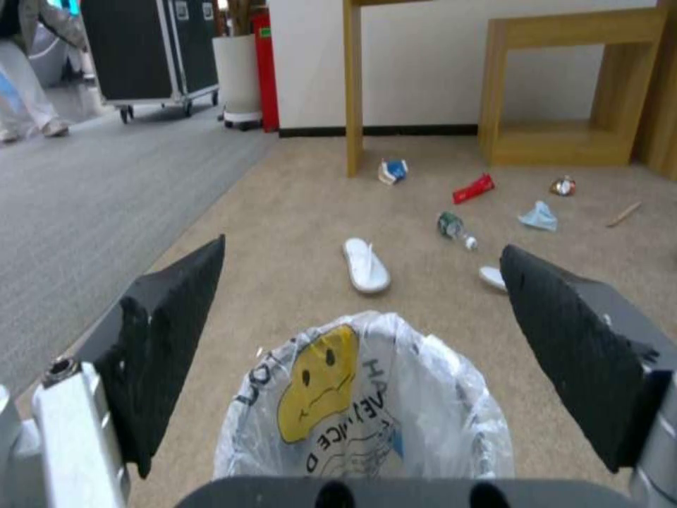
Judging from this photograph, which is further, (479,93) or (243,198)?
(479,93)

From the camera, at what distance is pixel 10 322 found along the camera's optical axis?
0.95 m

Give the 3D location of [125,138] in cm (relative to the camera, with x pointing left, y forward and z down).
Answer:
(163.5, 258.2, -67.6)

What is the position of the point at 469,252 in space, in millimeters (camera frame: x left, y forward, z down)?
(-397, 1054, -9)

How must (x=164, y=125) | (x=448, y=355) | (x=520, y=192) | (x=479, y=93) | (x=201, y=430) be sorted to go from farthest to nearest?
(x=164, y=125), (x=479, y=93), (x=520, y=192), (x=201, y=430), (x=448, y=355)

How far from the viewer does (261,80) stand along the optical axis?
2306mm

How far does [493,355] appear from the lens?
736mm

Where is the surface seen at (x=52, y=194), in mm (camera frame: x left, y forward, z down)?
(1479, 1731, -241)

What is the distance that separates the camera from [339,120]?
2.15 m

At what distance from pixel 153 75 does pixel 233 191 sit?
5.808ft

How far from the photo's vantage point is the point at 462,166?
1632 mm

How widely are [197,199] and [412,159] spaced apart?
105.4 centimetres

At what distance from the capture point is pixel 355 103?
62.73 inches

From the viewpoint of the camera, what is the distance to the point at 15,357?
0.84 meters

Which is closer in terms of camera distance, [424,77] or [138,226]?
[138,226]

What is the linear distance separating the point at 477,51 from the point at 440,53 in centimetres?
20.1

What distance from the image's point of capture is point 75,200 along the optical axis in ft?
5.37

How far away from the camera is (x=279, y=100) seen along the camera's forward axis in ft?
7.17

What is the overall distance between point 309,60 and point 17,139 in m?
2.61

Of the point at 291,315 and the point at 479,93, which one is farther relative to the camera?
the point at 479,93

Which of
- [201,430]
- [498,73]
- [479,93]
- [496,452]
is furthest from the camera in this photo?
[479,93]

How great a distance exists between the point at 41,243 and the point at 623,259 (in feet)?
6.59

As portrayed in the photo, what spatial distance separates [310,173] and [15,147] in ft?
8.53
